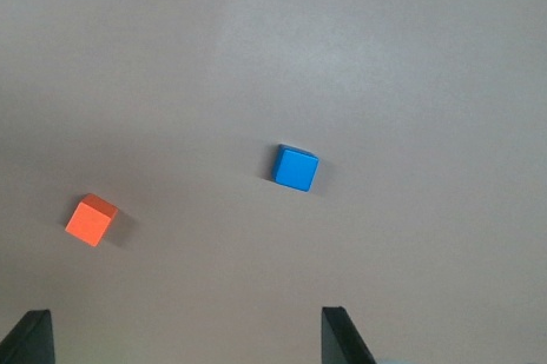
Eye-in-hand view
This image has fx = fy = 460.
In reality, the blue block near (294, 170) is 5.4 cm wide.
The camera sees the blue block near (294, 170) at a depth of 62.2 cm.
